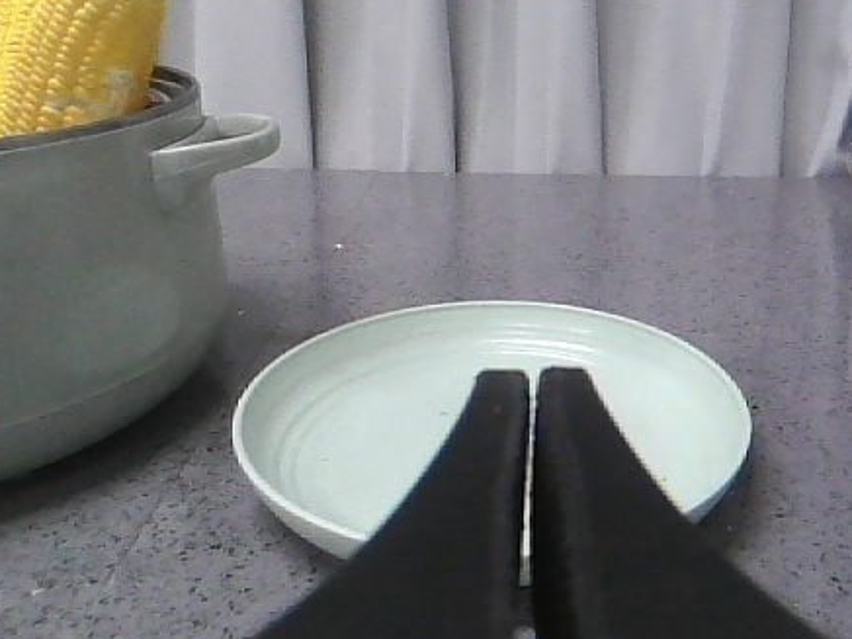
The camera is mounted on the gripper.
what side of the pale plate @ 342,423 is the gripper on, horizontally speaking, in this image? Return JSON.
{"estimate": "right"}
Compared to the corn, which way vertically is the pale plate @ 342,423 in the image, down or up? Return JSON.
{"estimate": "down"}
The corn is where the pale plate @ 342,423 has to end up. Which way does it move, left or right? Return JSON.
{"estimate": "left"}
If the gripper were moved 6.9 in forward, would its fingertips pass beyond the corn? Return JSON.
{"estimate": false}
